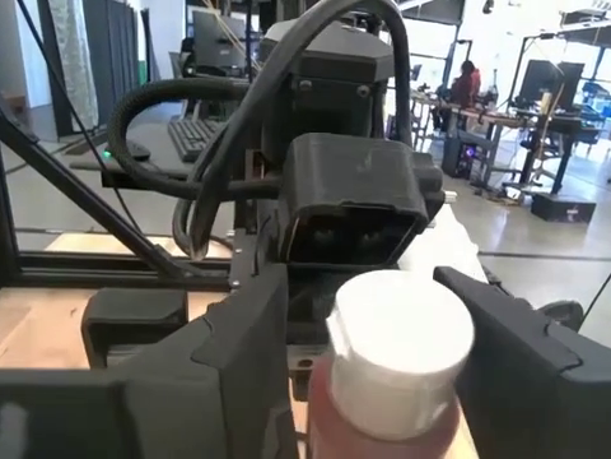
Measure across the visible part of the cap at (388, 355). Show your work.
Actual size ≈ 2.6 cm
Edges: (332, 355), (469, 355)
Size in the image = 469 − 332 = 137 px
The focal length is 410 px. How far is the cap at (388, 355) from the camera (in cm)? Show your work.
Distance from the camera = focal length × actual size ÷ size in the image = 410 × 2.6 ÷ 137 = 7.8 cm
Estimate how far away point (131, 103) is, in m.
0.168
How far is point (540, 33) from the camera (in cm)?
489.4
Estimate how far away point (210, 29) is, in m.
3.342
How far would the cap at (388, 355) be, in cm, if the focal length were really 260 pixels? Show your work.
Distance from the camera = focal length × actual size ÷ size in the image = 260 × 2.6 ÷ 137 = 4.9 cm
